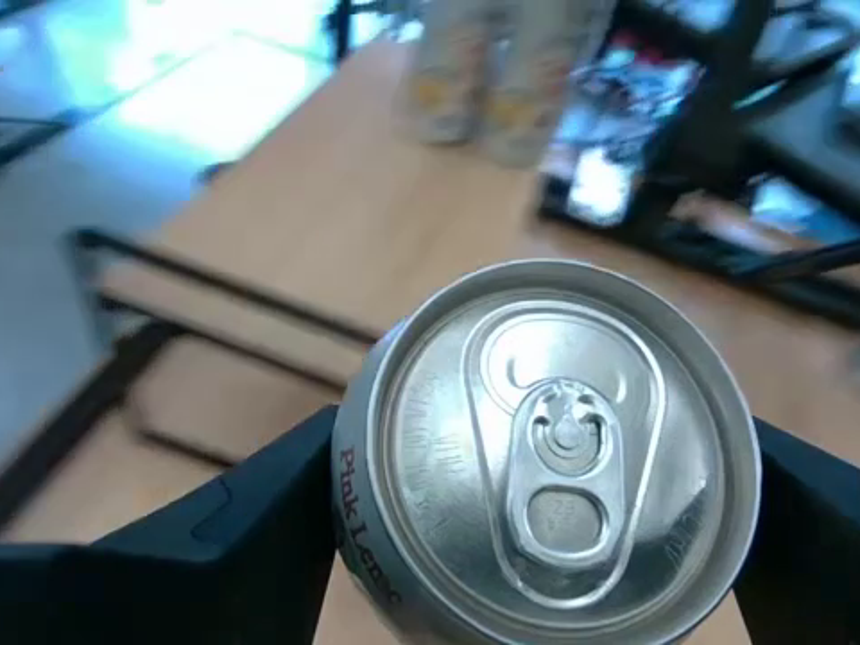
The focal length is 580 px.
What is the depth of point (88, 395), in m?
0.39
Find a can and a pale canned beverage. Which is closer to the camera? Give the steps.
Can: at (445, 79), depth ≈ 40.7 cm
Pale canned beverage: at (545, 447), depth ≈ 8.0 cm
Compare the depths: 8.0 < 40.7
Answer: pale canned beverage
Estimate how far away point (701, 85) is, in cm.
54.9
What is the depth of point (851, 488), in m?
0.07
